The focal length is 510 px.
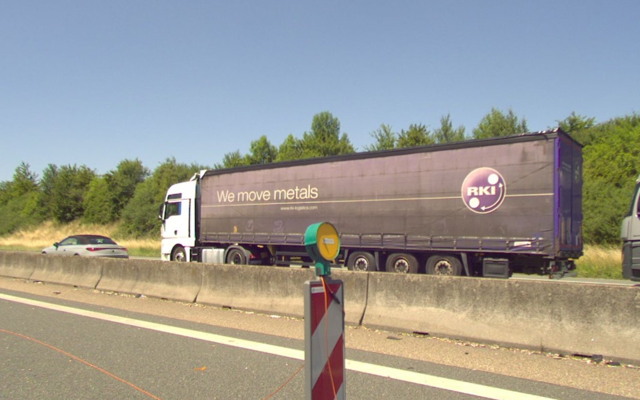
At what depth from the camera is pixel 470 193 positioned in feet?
44.3

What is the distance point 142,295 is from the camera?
1104 centimetres

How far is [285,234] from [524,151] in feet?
26.8

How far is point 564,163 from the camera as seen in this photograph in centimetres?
1211

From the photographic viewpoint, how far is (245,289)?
925 centimetres

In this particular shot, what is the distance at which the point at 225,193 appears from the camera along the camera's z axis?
19746 millimetres

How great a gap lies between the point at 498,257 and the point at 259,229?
8436 mm

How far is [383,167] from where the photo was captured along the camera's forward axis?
15249mm

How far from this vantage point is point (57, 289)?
13157 mm

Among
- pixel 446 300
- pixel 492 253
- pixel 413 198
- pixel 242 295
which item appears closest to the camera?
pixel 446 300

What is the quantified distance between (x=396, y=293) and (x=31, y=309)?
703 cm

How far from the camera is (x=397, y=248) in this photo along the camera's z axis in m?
14.7

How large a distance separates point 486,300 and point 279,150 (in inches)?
1857

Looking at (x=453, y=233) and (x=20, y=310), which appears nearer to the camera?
(x=20, y=310)

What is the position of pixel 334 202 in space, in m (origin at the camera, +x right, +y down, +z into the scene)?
(0.47, 0.10, 16.31)

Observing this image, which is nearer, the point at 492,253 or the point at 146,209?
the point at 492,253

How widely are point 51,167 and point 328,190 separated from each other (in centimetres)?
6769

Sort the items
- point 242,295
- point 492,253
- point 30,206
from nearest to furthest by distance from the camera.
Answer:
1. point 242,295
2. point 492,253
3. point 30,206

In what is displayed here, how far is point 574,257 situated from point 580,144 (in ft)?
8.63

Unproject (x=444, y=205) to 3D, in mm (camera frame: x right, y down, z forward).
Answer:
(3386, 149, 13902)

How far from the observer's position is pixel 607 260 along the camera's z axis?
1192cm

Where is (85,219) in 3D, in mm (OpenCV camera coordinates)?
(-28883, 2322, 61916)

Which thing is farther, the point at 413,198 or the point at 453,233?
the point at 413,198
